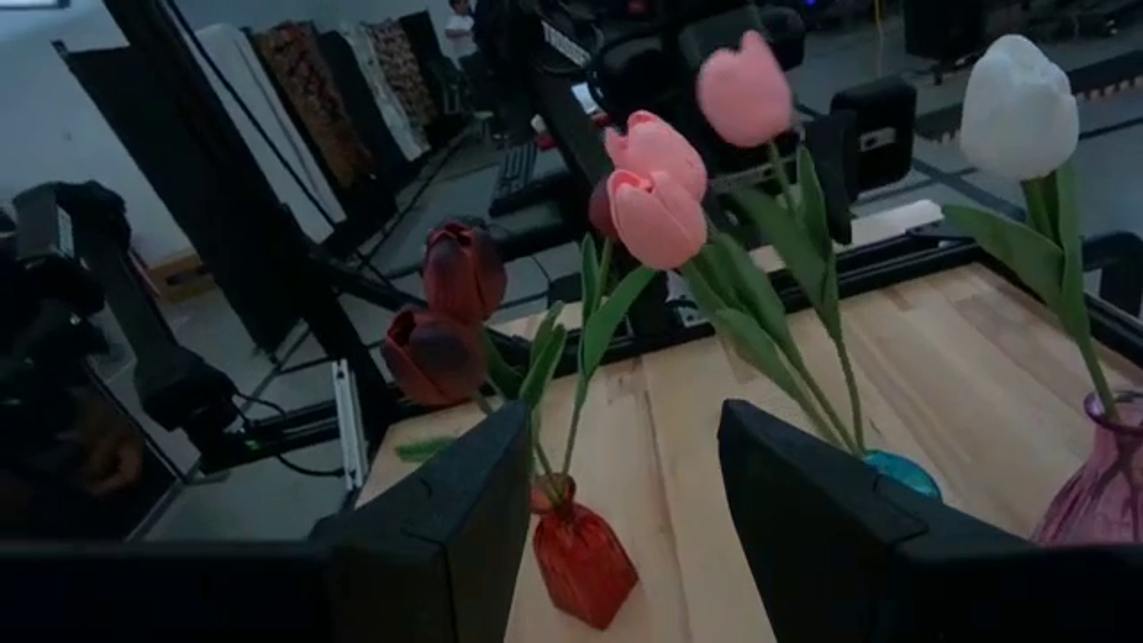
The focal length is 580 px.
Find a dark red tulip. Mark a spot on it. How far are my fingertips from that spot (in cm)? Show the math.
Where the fingertips would meet: pixel (632, 421), depth ~ 10.9 cm
Dark red tulip: pixel (431, 349), depth ~ 20.0 cm
Ahead = object depth - fingertip depth = 20.0 - 10.9 = 9.1 cm
Right of the fingertips ~ -6.1 cm
Down from the fingertips ~ -1.0 cm
Straight-line distance = sqrt(ahead**2 + right**2 + down**2) = sqrt(9.1**2 + (-6.1)**2 + (-1.0)**2) = 11.0 cm
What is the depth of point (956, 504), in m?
0.397
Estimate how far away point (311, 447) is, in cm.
76.1
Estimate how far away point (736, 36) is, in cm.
30.5
